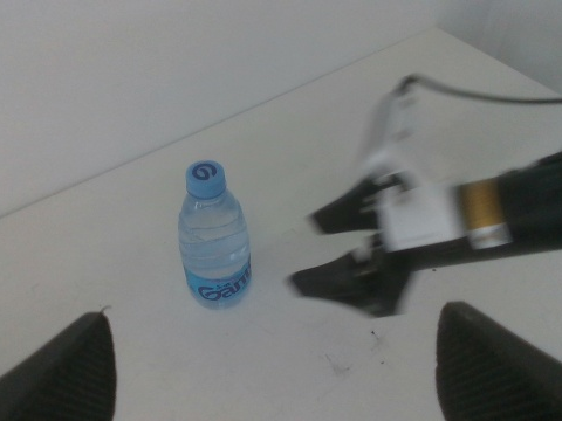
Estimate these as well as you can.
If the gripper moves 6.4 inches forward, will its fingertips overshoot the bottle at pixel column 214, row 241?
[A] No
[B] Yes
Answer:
[A] No
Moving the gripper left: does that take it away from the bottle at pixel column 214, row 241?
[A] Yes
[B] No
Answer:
[B] No
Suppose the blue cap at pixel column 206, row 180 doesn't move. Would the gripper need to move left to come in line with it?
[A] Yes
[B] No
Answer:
[A] Yes
